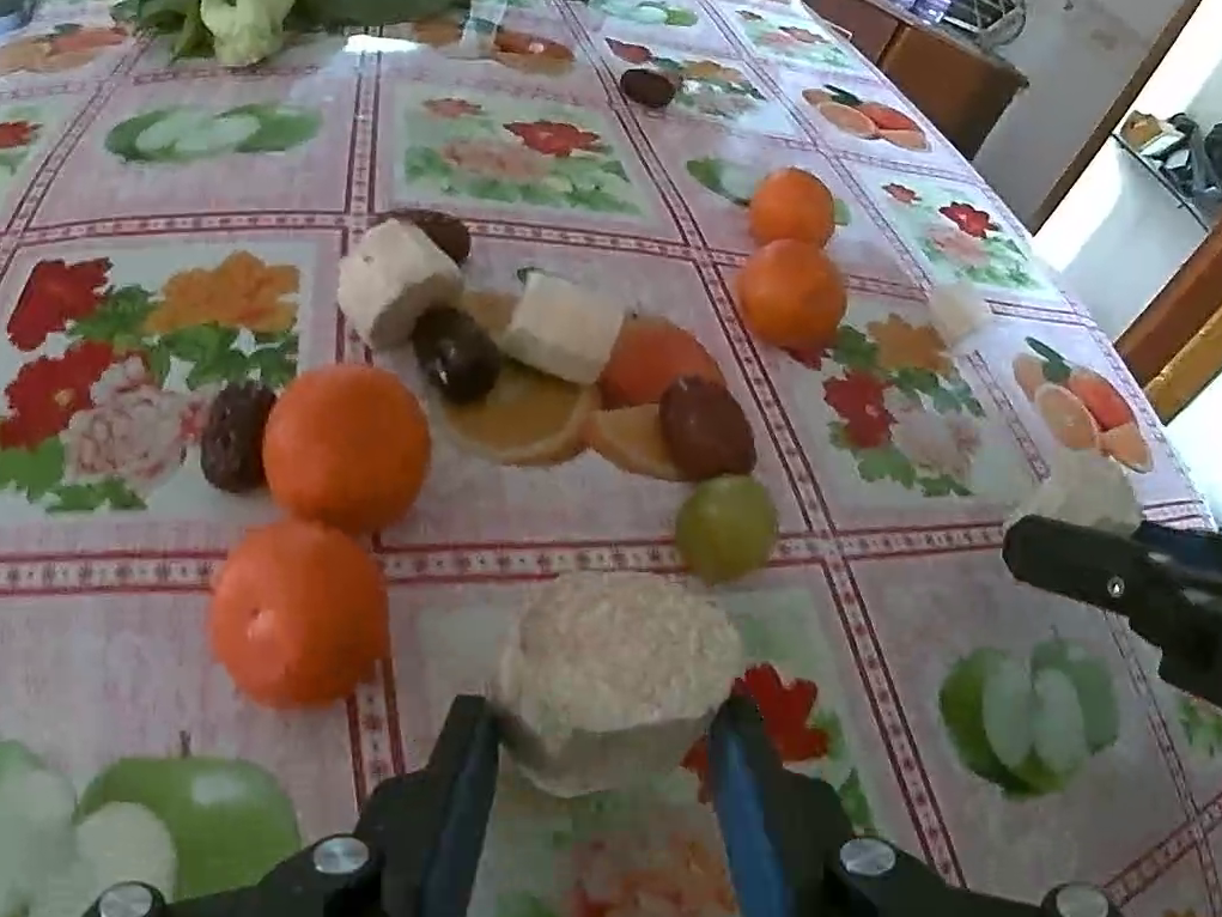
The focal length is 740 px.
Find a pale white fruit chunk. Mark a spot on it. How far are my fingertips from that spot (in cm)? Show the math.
Where the fingertips would meet: at (599, 716), depth ≈ 13.1 cm
Pale white fruit chunk: at (620, 665), depth ≈ 10.6 cm
Forward = object depth - fingertip depth = 10.6 - 13.1 = -2.5 cm
Right of the fingertips ≈ 0.3 cm
Down from the fingertips ≈ -1.4 cm
Distance = sqrt(forward^2 + right^2 + down^2) = sqrt((-2.5)^2 + 0.3^2 + (-1.4)^2) = 2.9 cm
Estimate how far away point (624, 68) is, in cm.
34.6
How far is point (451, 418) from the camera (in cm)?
17.9
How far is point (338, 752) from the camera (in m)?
0.127
